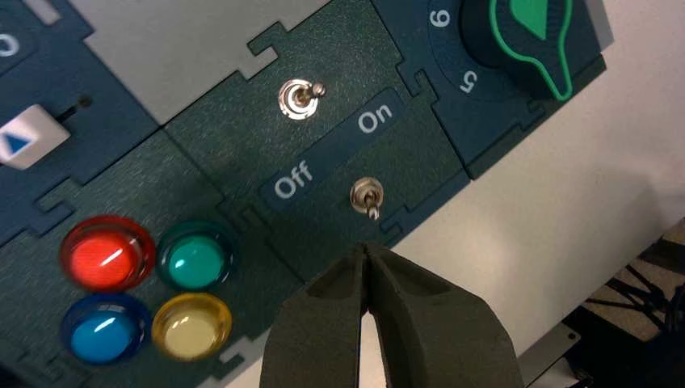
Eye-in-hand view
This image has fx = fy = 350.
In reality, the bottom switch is 1.7 cm wide.
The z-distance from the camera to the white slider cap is 11.1 cm.
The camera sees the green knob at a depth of 14.7 cm.
